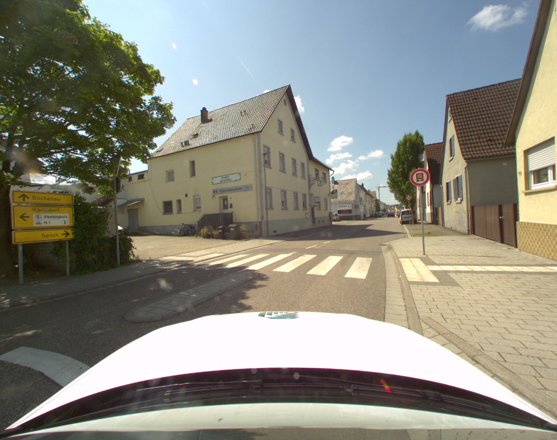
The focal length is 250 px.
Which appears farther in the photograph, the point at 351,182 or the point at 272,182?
the point at 351,182

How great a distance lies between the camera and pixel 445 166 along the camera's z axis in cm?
1971

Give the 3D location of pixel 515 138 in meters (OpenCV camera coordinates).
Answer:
(7.90, -2.69, 8.31)

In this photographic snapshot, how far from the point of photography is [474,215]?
13.4 meters

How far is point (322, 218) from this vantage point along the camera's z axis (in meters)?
31.9

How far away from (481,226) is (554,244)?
6758mm

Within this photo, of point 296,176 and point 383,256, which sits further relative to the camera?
point 296,176

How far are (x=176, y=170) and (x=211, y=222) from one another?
7.32 m

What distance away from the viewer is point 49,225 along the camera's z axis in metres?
7.21

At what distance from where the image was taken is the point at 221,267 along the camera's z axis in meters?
7.73

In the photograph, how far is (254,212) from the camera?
18.9 metres

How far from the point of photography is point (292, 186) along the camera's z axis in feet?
79.5

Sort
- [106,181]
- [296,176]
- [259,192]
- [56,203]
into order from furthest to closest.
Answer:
[296,176]
[259,192]
[106,181]
[56,203]

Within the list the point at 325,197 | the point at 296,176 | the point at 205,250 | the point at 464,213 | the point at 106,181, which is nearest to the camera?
the point at 106,181

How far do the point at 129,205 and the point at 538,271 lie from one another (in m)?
27.4

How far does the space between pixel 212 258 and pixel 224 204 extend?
11.2 meters

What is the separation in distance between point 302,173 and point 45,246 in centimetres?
2222

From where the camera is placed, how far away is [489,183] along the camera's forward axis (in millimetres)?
13265

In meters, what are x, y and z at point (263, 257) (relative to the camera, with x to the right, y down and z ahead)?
(-0.58, 1.41, 9.45)

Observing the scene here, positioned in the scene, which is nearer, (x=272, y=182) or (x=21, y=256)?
(x=21, y=256)

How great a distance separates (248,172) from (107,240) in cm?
1160

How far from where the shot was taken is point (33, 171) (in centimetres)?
887

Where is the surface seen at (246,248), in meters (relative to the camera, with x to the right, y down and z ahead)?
(-1.73, 1.48, 13.15)
